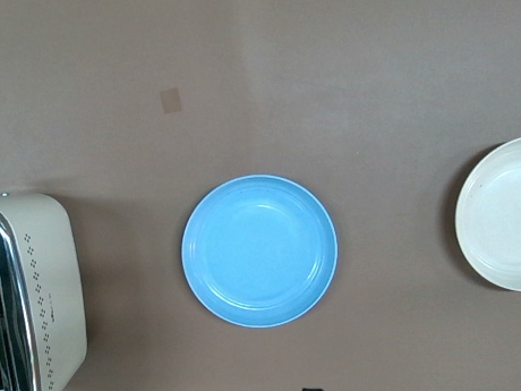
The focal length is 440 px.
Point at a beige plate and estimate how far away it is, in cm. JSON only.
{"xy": [515, 214], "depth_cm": 55.9}
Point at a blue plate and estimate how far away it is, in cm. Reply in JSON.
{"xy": [261, 251], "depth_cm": 57.9}
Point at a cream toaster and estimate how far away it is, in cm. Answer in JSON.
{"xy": [45, 285], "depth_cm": 46.9}
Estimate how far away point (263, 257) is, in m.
0.580
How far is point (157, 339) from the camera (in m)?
0.607
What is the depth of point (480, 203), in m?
0.561
